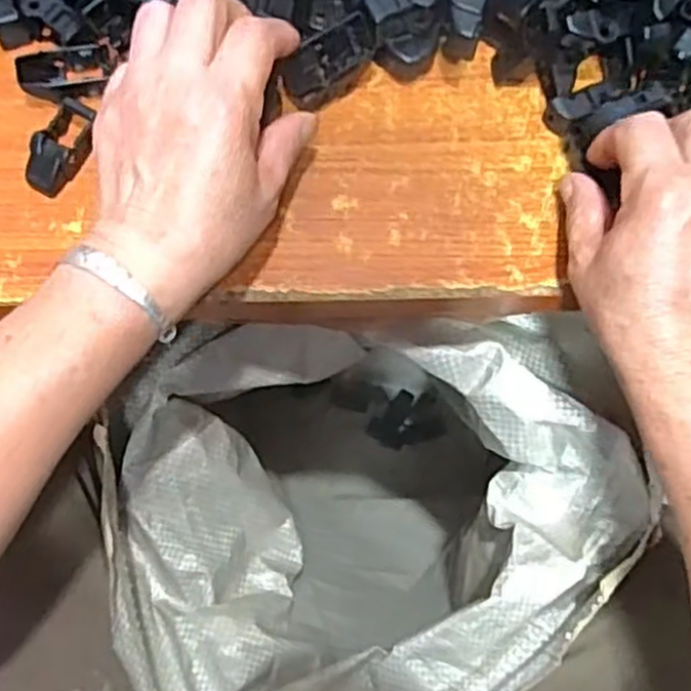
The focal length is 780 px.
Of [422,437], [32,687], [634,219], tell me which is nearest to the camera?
[634,219]

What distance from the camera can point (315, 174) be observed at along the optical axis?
0.43 meters

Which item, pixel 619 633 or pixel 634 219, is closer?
pixel 634 219

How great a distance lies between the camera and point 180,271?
0.34 meters

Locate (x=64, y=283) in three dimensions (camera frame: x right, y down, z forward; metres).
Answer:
(-0.122, -0.026, 0.334)

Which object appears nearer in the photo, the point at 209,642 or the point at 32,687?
the point at 32,687

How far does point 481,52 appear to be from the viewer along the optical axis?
0.46m

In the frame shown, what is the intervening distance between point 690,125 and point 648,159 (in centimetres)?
3.7

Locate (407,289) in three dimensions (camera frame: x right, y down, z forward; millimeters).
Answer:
(31, -27, 414)

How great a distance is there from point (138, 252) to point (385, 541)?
575mm

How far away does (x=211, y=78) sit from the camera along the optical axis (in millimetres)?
342

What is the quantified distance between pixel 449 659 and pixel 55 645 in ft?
0.79

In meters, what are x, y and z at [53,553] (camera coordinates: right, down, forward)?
(-0.179, 0.128, 0.457)

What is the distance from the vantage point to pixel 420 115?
44.7cm

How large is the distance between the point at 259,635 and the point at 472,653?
13.7cm

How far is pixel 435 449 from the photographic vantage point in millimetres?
963

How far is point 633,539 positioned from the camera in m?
0.47

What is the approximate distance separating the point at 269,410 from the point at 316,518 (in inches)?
6.58

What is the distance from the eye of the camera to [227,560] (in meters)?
0.53

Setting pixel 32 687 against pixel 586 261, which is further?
pixel 32 687

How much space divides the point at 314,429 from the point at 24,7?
2.043 ft

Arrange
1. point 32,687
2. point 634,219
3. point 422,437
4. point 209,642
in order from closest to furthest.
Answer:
point 634,219
point 32,687
point 209,642
point 422,437

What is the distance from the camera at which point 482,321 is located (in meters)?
0.49
